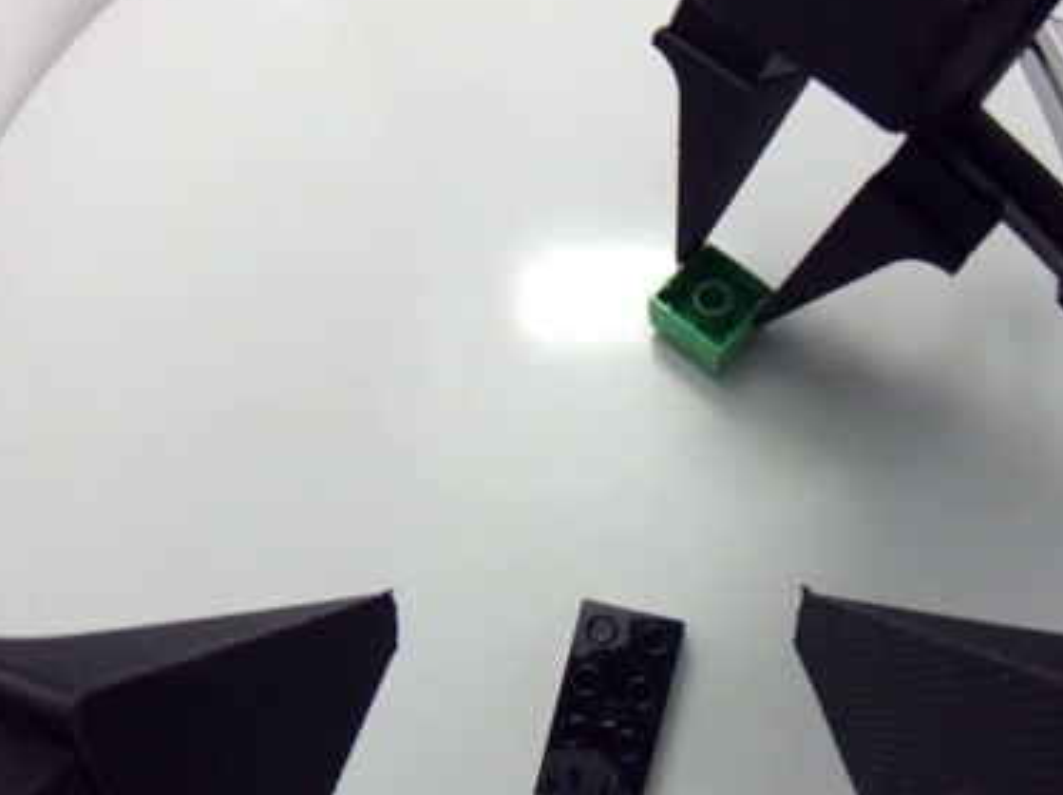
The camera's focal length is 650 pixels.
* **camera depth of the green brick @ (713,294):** 21.4 cm.
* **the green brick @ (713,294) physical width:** 3.4 cm.
